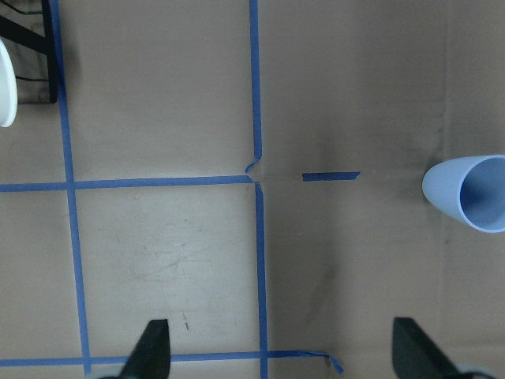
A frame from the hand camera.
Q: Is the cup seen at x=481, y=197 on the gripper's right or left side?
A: Right.
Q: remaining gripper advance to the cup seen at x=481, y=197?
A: Around 28.0 cm.
